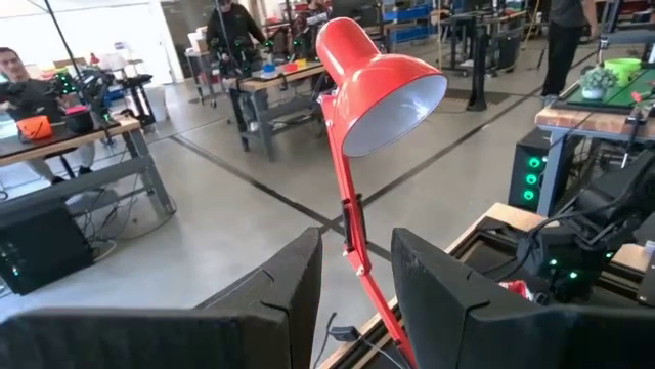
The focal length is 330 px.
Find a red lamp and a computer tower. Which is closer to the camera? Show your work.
Red lamp: pixel (390, 92), depth ≈ 26.9 cm
Computer tower: pixel (44, 245), depth ≈ 228.0 cm
Comparison: 26.9 < 228.0
Answer: red lamp
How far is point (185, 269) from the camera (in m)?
2.272
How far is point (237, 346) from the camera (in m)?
0.035
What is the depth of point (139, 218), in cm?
299.8
